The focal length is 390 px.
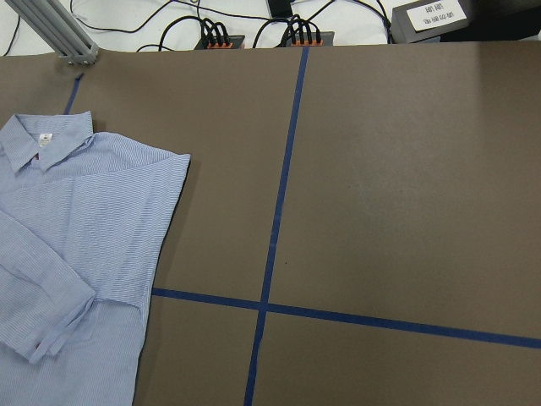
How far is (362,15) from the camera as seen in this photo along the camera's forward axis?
0.739 metres

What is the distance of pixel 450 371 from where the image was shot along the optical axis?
0.415m

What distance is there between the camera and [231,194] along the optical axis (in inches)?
21.55

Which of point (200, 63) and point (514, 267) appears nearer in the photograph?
point (514, 267)

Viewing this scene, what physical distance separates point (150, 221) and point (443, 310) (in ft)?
1.287

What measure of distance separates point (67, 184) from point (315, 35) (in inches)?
19.13

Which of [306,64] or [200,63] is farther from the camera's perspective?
[200,63]

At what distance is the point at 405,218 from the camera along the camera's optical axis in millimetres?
485

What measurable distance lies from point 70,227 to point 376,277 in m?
0.442

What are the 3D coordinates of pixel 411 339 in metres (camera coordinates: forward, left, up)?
(0.435, -0.155, -0.153)

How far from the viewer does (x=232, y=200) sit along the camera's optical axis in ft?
1.784

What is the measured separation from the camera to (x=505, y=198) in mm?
468

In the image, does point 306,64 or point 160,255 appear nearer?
point 160,255

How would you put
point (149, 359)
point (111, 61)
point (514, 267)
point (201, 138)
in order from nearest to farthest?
1. point (514, 267)
2. point (149, 359)
3. point (201, 138)
4. point (111, 61)

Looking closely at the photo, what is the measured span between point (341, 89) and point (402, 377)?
1.269ft

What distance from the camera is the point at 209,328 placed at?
1.595 ft

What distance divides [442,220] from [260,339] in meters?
0.263

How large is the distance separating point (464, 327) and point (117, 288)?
43.0 centimetres

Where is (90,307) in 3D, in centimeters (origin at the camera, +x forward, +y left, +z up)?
(53.1, 24.7, -14.4)

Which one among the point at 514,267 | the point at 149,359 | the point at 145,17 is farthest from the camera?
the point at 145,17

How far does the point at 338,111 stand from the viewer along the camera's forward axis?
22.03 inches

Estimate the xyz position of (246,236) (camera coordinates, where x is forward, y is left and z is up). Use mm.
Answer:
(520, 34, -46)

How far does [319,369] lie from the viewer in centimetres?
44.3
